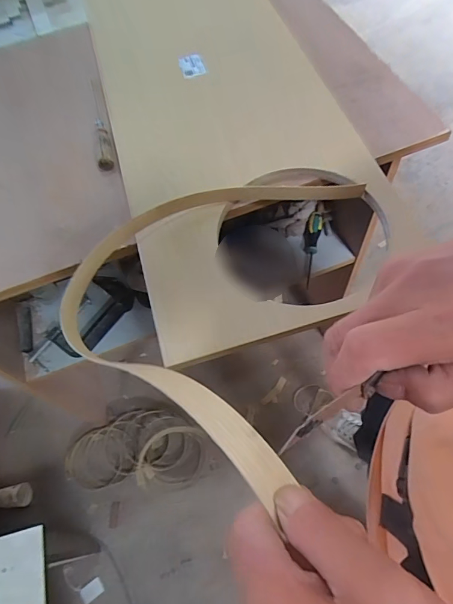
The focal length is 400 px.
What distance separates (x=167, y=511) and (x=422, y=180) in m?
1.624

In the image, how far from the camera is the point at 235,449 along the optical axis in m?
0.209

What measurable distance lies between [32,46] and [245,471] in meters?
0.929

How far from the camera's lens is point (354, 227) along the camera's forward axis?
1012 mm

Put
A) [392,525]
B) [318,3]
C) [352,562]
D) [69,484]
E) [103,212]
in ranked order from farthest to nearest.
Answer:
[69,484] → [318,3] → [103,212] → [392,525] → [352,562]

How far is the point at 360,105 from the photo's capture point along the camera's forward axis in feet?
2.132

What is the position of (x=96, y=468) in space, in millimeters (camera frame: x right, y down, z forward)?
(-416, 533, 1283)

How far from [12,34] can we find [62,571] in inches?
74.28

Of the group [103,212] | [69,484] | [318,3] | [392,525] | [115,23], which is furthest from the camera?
[69,484]

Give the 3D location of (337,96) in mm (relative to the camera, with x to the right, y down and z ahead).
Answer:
(182, -336, 656)

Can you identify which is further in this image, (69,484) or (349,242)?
(69,484)

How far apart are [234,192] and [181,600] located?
1.121 metres

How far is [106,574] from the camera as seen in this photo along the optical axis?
114.2 centimetres

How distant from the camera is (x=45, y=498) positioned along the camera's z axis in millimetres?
1253

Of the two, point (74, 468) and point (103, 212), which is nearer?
point (103, 212)

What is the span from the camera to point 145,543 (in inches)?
46.51

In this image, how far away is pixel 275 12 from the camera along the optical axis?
0.865 m

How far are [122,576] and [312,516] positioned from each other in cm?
122.2

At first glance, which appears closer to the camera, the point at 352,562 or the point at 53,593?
the point at 352,562

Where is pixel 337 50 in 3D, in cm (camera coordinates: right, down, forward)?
(20.9, -47.4, 75.7)

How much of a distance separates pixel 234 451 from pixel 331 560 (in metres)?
0.066

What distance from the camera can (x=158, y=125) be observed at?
619 millimetres

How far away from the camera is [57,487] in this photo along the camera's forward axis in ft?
4.161
